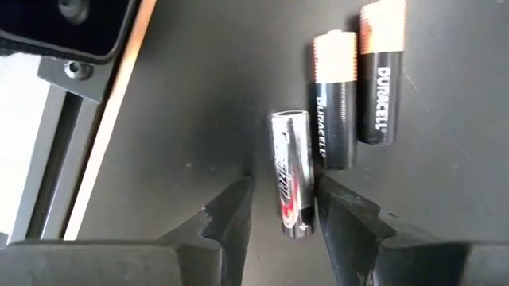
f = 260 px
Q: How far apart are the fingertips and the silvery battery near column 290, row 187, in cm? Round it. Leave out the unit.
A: 1
